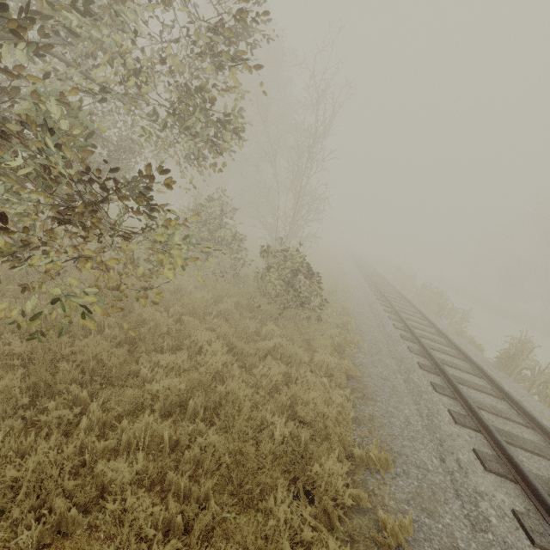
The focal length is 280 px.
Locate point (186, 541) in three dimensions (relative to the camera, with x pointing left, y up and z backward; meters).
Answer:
(0.83, -2.50, -2.58)

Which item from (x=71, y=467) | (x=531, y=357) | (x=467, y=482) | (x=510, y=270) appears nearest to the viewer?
(x=71, y=467)

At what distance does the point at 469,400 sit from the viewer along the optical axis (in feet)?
18.3

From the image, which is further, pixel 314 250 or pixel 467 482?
pixel 314 250

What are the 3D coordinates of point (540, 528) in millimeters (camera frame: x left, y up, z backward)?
(-3150, -3017, -3268)

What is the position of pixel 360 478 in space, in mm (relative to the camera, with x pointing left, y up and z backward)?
(-1159, -2754, -3727)

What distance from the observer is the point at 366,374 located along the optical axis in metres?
6.27

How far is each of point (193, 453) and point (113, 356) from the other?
2.02 meters

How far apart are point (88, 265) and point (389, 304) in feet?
40.8

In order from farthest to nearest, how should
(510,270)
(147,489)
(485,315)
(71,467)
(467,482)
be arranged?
(510,270)
(485,315)
(467,482)
(147,489)
(71,467)

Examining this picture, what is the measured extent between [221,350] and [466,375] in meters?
6.76

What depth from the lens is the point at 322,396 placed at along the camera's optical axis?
5184 millimetres

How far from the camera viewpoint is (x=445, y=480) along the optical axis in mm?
3826

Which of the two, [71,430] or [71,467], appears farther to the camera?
[71,430]

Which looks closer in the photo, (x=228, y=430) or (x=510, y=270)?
(x=228, y=430)

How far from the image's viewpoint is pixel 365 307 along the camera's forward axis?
39.8 feet

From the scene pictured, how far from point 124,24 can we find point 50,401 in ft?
16.1

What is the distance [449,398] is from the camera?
590 centimetres

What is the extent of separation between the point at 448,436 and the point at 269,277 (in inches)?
210

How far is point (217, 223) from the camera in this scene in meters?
9.97

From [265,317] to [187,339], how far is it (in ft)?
9.70

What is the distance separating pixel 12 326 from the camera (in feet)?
15.0

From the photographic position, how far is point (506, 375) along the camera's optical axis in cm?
906
